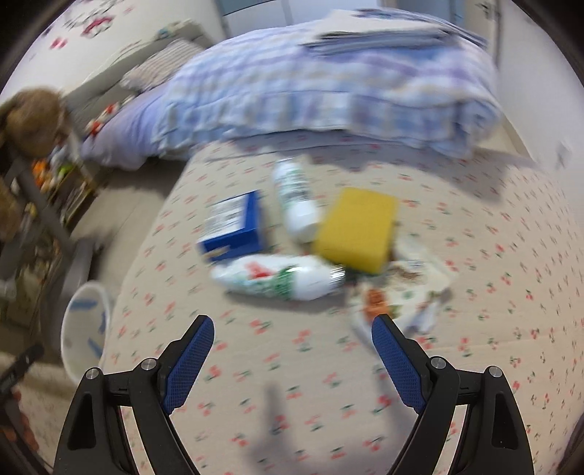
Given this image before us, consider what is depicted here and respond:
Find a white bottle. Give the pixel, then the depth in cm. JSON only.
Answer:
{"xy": [281, 277], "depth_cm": 17.9}

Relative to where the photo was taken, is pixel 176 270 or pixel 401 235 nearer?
pixel 401 235

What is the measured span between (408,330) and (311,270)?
10.0 cm

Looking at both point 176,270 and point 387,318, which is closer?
point 387,318

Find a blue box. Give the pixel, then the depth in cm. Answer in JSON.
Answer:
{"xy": [234, 227], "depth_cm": 19.4}

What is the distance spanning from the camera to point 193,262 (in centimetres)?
24.5

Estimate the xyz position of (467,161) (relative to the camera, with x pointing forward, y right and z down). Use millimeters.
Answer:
(248, 268, -148)

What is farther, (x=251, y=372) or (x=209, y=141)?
(x=209, y=141)

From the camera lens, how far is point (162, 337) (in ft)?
0.671

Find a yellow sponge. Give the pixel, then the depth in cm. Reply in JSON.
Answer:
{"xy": [356, 230], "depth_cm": 17.9}

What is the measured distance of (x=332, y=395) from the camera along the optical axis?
15.6 centimetres

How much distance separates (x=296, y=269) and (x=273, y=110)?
234 mm

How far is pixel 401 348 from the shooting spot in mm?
79

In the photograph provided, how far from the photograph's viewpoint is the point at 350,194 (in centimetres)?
21.0

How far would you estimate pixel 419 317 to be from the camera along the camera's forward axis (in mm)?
158

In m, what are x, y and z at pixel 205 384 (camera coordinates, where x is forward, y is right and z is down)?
(0.175, -0.083, 0.119)

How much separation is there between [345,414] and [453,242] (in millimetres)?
200

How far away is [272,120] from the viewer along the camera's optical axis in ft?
0.904

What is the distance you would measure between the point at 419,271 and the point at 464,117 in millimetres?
196

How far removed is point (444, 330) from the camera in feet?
0.526

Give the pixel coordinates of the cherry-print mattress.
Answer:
(493,256)
